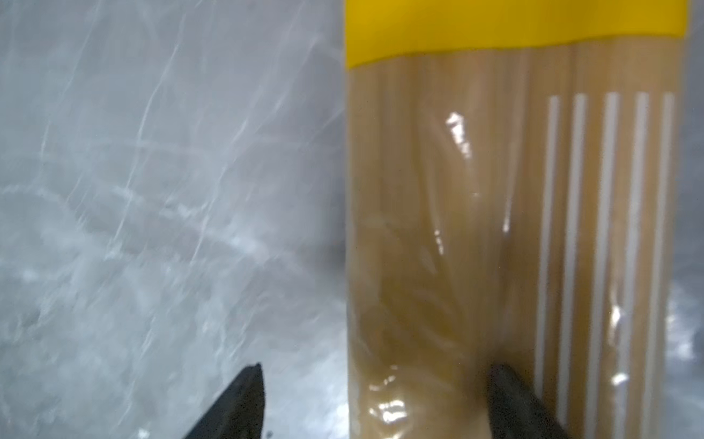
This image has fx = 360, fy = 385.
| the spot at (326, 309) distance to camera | 5.1in |
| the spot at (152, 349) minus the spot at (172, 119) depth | 1.0in |
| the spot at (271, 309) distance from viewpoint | 5.5in |
